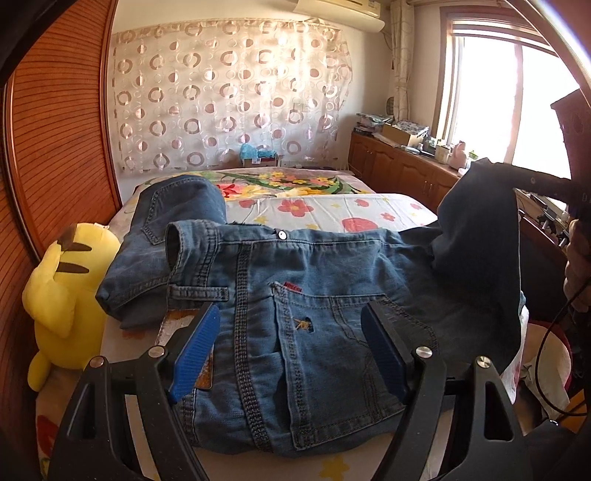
how far away is the waistband located at x=296, y=239 from the bed located at x=332, y=211
In cm, please. Leave out the unit. 20.9
Is the waistband located at x=296, y=239 farther from the camera than the back pocket located at x=332, y=351, or is it the other way around? waistband
Estimate the true distance between the back pocket located at x=332, y=351 and the surface at x=259, y=143. In cm, please. Leave out the unit. 198.3
The bed located at x=332, y=211 — depth? In cm, please. Leave out the unit. 43.2
Do you think the surface at x=315, y=267 or the surface at x=212, y=377 is closer to the camera? surface at x=212, y=377
Estimate depth: the surface at x=142, y=249. In cm, please. Leave out the unit. 23.5
For my depth test, please say which of the surface at x=407, y=277 and the surface at x=366, y=319 is the farther object. surface at x=407, y=277
What distance is the surface at x=197, y=168 from the camera at? In cm, please. Leave out the unit. 179.1
